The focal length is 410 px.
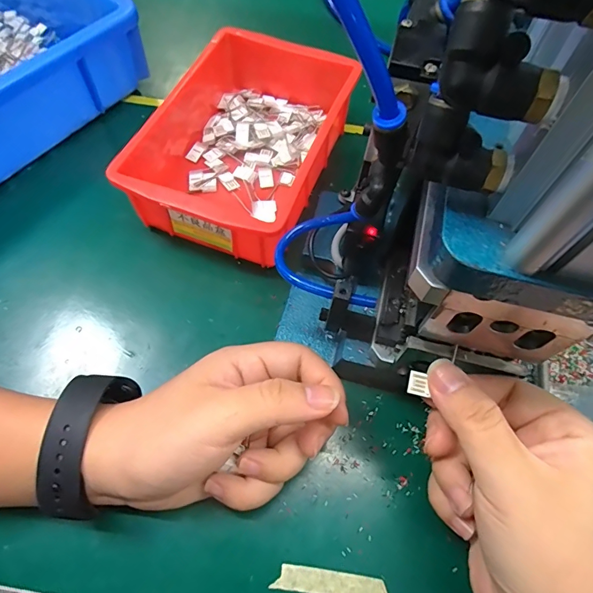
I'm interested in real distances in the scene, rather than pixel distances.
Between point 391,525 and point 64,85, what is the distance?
1.329 ft

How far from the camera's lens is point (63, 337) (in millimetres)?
290

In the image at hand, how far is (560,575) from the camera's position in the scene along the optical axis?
15.5cm

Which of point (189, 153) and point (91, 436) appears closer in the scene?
point (91, 436)

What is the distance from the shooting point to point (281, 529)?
244 millimetres

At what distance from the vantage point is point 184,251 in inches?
12.91

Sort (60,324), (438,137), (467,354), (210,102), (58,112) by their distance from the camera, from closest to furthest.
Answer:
(438,137), (467,354), (60,324), (58,112), (210,102)

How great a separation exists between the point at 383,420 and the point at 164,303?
0.582 ft

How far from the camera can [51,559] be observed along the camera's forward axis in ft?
0.765

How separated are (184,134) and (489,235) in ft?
1.007

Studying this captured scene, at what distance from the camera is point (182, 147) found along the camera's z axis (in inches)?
14.21

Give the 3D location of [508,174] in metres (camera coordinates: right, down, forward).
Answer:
(0.063, -0.036, 0.121)

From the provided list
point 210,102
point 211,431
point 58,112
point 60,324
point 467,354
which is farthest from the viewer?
point 210,102

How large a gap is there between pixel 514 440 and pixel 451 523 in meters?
0.064

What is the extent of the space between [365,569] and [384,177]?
21.9cm

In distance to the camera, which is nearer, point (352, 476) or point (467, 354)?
point (467, 354)

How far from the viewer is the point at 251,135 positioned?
0.370m

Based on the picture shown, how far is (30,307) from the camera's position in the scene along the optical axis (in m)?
0.301

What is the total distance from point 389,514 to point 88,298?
0.254 m

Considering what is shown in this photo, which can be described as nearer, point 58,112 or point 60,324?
point 60,324

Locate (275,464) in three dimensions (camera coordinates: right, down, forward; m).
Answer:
(-0.011, 0.090, 0.219)

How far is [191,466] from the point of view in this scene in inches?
7.51

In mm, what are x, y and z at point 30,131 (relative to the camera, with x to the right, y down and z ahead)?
(-219, -136, 336)
